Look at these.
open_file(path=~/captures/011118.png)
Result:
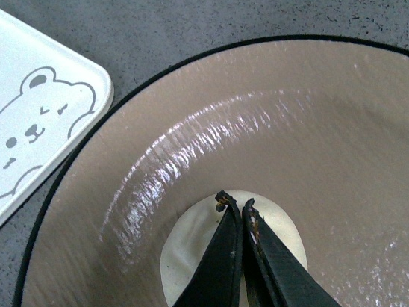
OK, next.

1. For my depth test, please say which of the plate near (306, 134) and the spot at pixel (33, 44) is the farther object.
The spot at pixel (33, 44).
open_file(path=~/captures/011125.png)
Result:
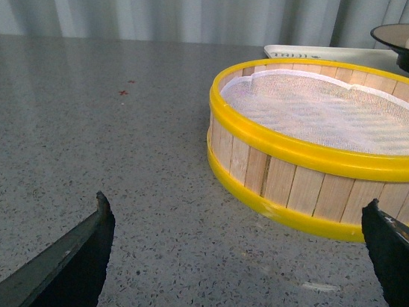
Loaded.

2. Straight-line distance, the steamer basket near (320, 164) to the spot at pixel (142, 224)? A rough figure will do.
0.13 m.
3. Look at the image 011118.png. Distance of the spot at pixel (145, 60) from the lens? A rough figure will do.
0.25 m.
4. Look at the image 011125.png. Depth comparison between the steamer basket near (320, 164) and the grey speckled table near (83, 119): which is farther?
The grey speckled table.
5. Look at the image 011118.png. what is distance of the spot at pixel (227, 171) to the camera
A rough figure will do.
0.16 m.
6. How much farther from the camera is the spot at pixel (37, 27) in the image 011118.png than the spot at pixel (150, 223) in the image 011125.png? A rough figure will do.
0.11 m.
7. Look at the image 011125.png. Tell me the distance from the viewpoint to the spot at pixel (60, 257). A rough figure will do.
0.07 m.
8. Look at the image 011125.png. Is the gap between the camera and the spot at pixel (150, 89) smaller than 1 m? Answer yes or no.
Yes.
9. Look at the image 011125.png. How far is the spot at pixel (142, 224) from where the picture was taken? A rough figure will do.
0.21 m.
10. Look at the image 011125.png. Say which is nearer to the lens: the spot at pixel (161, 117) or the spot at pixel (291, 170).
The spot at pixel (291, 170).
